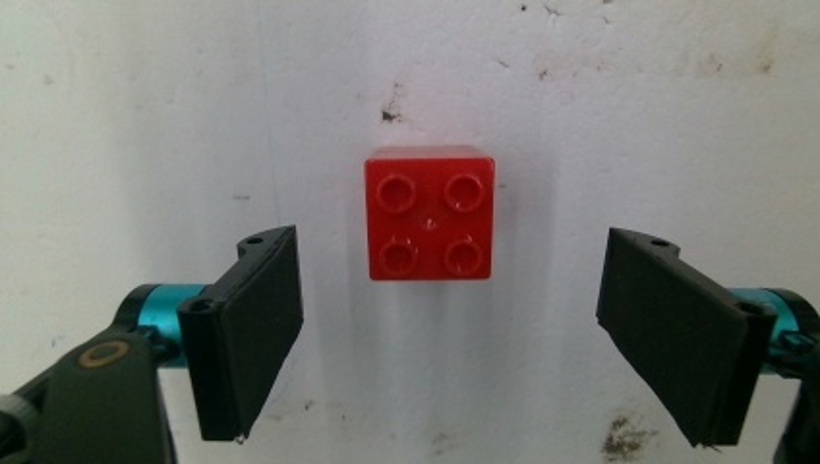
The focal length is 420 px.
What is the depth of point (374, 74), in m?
0.131
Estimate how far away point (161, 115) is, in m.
0.134
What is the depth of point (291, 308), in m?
0.093
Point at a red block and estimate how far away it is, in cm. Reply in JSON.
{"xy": [428, 182], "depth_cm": 10.0}
